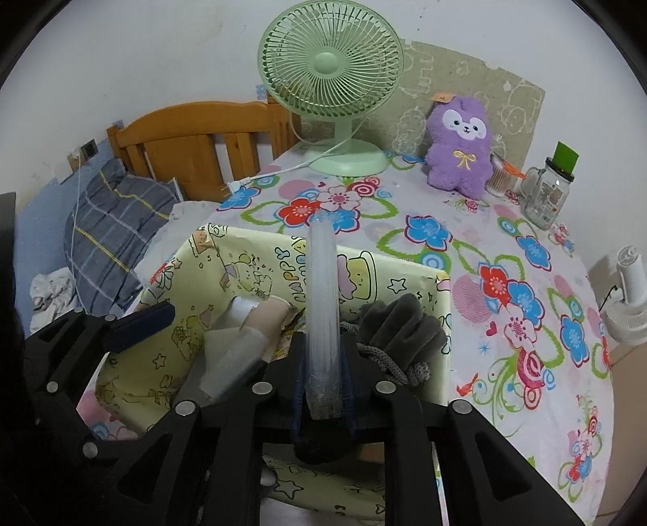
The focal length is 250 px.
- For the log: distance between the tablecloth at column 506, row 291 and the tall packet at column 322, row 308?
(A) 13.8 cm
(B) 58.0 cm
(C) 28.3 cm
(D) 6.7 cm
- C
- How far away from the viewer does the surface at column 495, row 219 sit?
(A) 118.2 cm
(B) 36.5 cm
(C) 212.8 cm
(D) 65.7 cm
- B
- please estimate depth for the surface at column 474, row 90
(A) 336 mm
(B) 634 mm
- A
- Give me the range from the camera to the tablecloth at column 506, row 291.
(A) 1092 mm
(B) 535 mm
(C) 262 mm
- C
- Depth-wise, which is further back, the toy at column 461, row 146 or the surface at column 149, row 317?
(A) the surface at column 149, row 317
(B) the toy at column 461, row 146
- B
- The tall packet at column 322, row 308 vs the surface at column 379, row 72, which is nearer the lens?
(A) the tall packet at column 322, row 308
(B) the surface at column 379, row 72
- A
